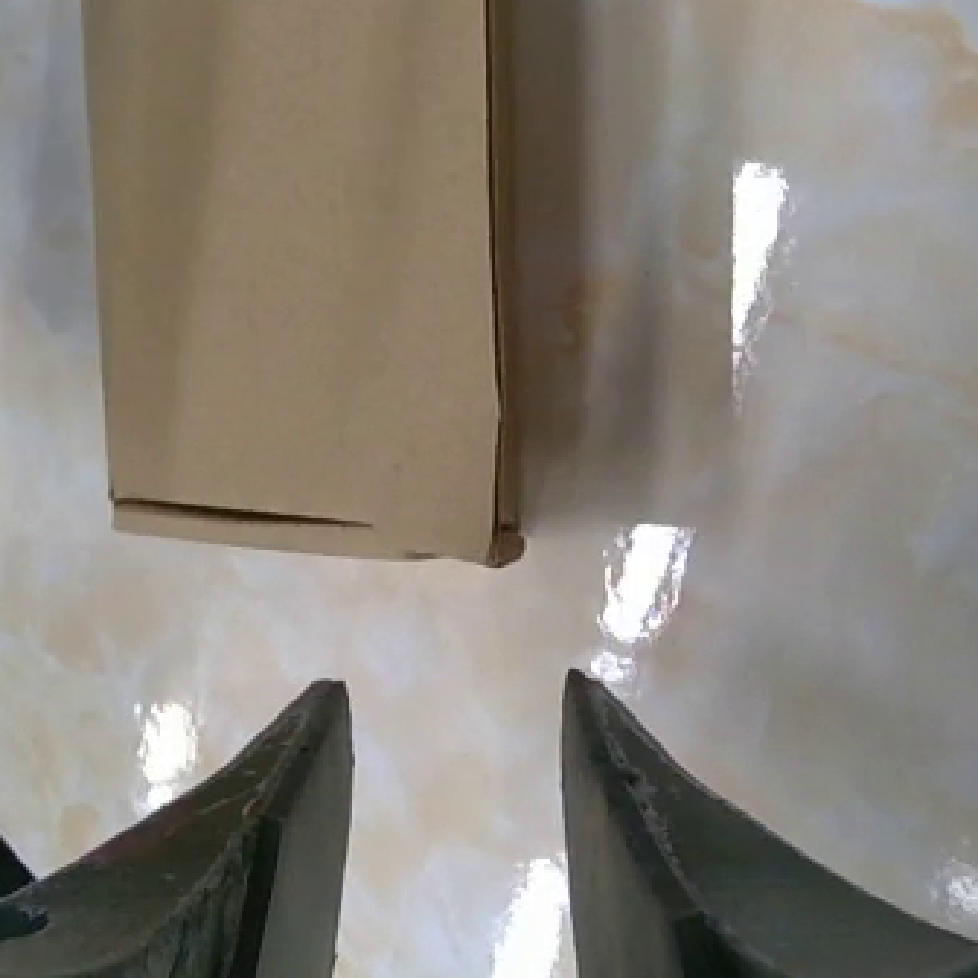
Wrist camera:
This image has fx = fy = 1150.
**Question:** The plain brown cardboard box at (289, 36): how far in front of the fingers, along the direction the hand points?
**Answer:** Roughly 86 mm

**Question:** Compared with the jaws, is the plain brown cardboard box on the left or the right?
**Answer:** Left

